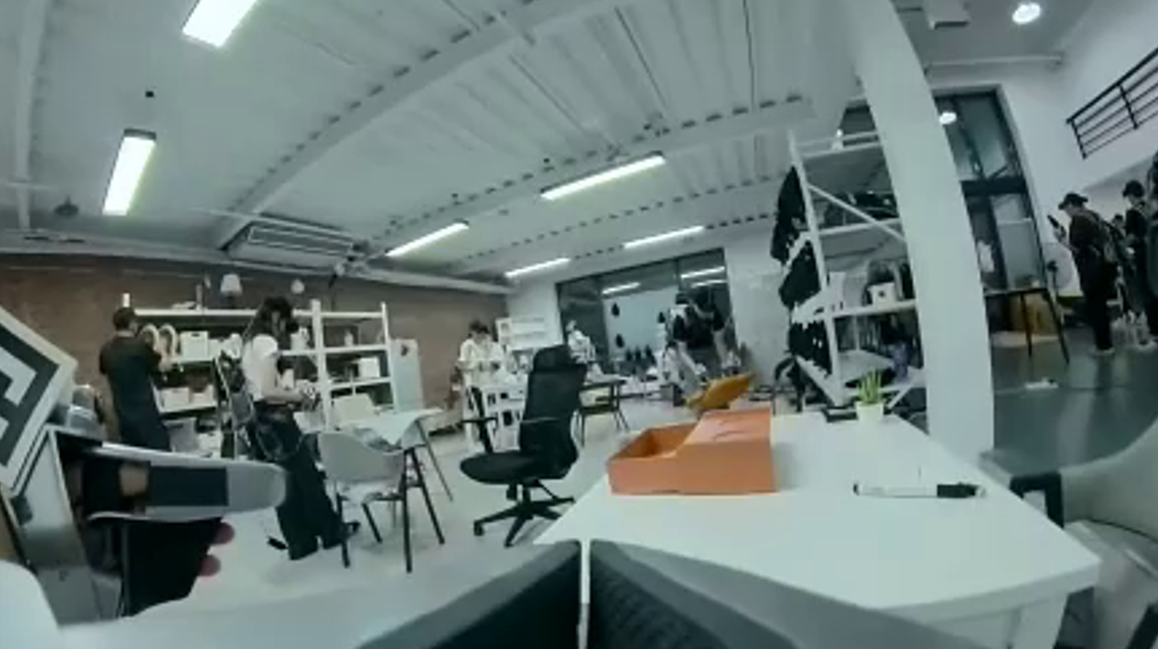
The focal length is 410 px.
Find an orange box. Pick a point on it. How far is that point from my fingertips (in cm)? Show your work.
Where the fingertips would meet: pixel (560, 536), depth: about 10.7 cm
Orange box: pixel (723, 453), depth: about 57.4 cm
Ahead = object depth - fingertip depth = 57.4 - 10.7 = 46.7 cm
Right of the fingertips: about 20.9 cm
Down from the fingertips: about 10.8 cm
Total distance = sqrt(ahead^2 + right^2 + down^2) = sqrt(46.7^2 + 20.9^2 + 10.8^2) = 52.3 cm
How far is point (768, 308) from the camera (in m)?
5.465
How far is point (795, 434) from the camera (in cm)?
82.3
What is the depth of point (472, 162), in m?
3.733
